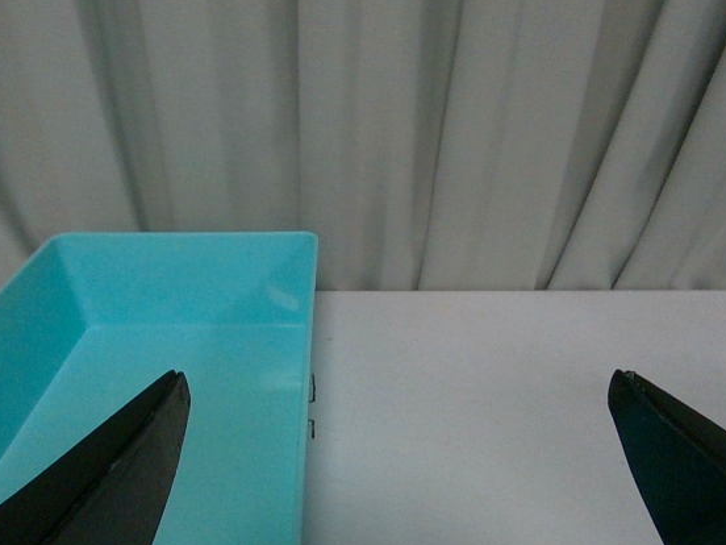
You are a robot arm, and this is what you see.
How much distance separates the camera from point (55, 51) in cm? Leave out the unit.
40.3
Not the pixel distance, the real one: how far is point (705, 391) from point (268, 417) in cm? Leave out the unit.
38.6
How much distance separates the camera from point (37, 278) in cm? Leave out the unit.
42.9
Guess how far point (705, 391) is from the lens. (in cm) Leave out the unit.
47.7
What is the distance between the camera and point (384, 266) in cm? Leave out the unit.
56.1
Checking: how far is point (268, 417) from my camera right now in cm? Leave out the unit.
42.0
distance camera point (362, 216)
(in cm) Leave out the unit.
52.1
